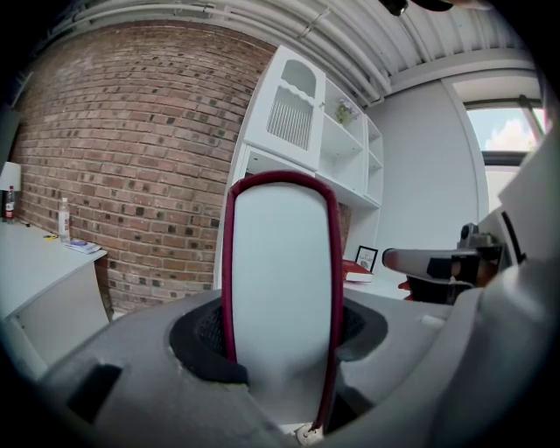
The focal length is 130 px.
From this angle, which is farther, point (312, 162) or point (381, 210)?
point (381, 210)

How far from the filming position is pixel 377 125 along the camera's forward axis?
114.0cm

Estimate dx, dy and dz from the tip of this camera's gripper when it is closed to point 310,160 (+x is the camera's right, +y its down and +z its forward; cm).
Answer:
(10.6, -28.8, 36.3)

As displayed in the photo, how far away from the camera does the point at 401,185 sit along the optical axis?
920mm

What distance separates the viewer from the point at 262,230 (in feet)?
0.216

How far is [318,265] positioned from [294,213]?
29 millimetres

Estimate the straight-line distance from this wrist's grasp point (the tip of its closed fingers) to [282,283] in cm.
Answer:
5.6

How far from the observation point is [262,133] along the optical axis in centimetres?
37.6

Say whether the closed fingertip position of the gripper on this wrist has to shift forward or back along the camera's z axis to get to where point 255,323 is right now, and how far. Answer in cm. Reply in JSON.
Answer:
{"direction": "back", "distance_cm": 5.3}

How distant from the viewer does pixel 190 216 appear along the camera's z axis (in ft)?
1.878

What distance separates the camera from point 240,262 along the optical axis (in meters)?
0.063

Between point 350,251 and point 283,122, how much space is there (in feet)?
3.376

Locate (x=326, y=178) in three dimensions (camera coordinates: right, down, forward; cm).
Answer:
(20.3, -19.1, 54.4)

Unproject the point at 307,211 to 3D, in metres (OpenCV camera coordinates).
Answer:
(0.014, -0.005, 0.067)

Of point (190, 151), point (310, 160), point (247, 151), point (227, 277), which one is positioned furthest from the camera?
point (190, 151)

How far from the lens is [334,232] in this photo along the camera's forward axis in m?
0.066

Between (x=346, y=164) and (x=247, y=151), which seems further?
(x=346, y=164)

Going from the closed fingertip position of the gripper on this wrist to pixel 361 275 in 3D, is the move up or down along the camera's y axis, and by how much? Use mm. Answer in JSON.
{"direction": "down", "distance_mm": 243}

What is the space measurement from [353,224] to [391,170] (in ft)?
2.289

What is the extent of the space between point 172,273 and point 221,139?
744mm

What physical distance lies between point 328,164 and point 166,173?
99.0 centimetres

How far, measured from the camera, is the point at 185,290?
1.885 ft

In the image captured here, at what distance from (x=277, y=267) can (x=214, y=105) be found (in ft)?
2.944

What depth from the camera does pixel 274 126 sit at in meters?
0.398

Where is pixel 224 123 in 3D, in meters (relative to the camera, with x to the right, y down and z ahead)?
(-0.303, -0.531, 0.588)

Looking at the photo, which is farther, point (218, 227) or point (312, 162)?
point (218, 227)

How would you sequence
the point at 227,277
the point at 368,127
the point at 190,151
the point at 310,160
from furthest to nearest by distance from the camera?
the point at 368,127 > the point at 190,151 > the point at 310,160 > the point at 227,277
